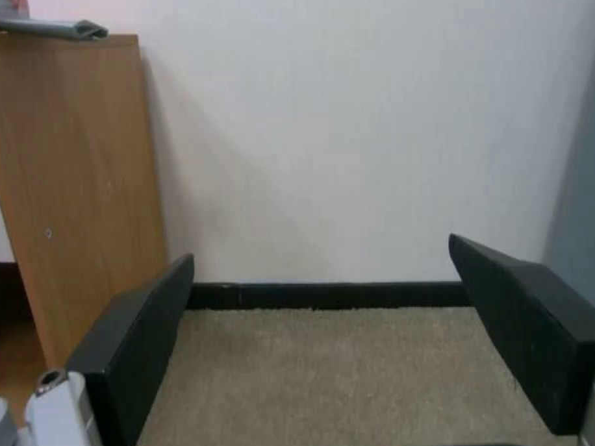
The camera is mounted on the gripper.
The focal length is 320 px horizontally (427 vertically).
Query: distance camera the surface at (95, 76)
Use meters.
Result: It's roughly 0.437 meters from the lens.
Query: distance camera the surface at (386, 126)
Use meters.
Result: It's roughly 0.624 meters from the lens.
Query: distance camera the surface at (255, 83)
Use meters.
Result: It's roughly 0.595 meters from the lens.
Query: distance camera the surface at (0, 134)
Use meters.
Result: It's roughly 0.297 meters from the lens.
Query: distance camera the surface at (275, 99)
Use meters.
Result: It's roughly 0.605 meters from the lens.
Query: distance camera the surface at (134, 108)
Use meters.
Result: It's roughly 0.547 meters from the lens.
